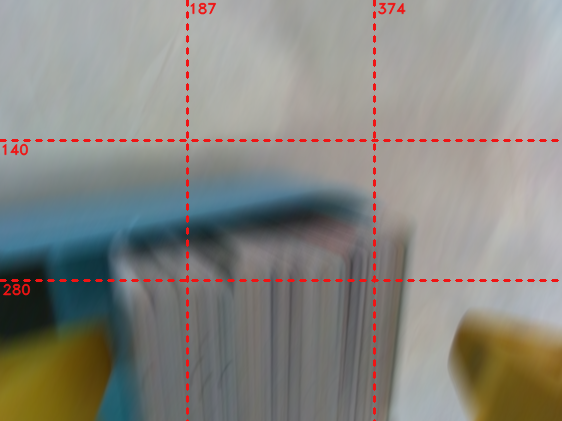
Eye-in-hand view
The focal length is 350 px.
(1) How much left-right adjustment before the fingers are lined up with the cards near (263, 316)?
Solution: Taken left-right from the claw, the cards near (263, 316) is located 0.4 cm to the left.
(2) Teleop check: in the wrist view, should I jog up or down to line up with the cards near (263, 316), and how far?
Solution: Relative to where the jaws point in the wrist view, the cards near (263, 316) is 2.0 cm up.
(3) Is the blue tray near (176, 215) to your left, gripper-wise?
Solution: yes
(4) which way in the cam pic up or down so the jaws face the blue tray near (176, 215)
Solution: The gripper, to aim squarely at the blue tray near (176, 215), must move in the image up.
